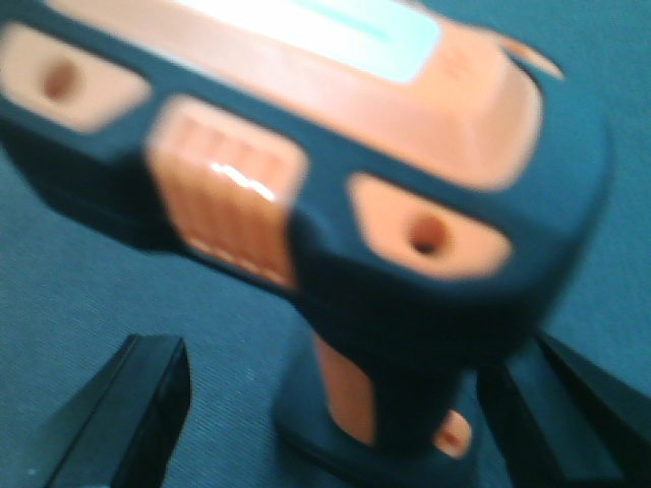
How far does the camera sit from the surface at (588, 145) (centimeters)? Number only.

7.7

Is it the surface at (179, 395) or the surface at (262, 395) that's farther from the camera?

surface at (262, 395)

Nearer to camera: the surface at (242, 323), or the surface at (428, 221)?

surface at (428, 221)

